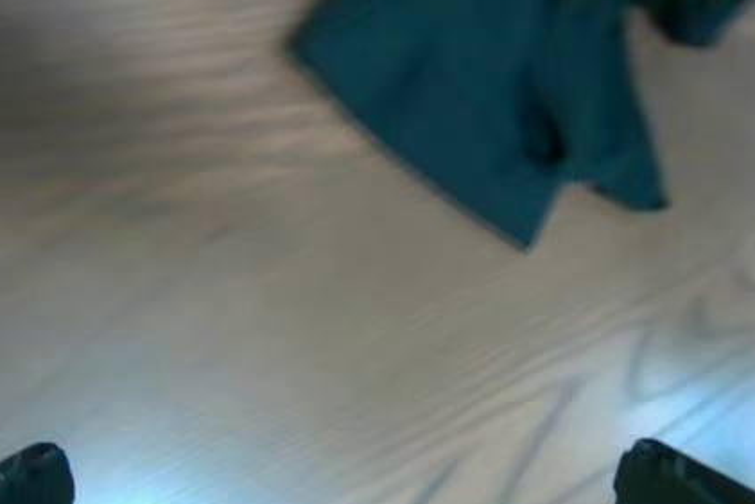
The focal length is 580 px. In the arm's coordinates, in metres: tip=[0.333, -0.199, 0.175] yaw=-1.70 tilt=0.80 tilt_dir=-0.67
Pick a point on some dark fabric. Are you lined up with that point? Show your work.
Dark fabric: at (459, 42)
Spot straight below the gripper: (144, 417)
Offset right in the image ≈ 0.159 m
Offset up in the image ≈ 0.217 m
Image right, in the arm's axes = (cos(yaw), sin(yaw)) = (cos(-1.70), sin(-1.70)) = (-0.129, -0.992)
Image up, in the arm's axes = (-sin(yaw), cos(yaw)) = (0.992, -0.129)
Move = offset right * image right + offset up * image up = 0.159 * (-0.129, -0.992) + 0.217 * (0.992, -0.129) = (0.195, -0.186) m
Goal = tip + move = (0.333, -0.199) + (0.195, -0.186) = (0.528, -0.385) m
Distance to move = sqrt(0.195^2 + (-0.186)^2) = 0.269 m
Lined up (within 0.02 m)? 0.269 >= 0.02, so no
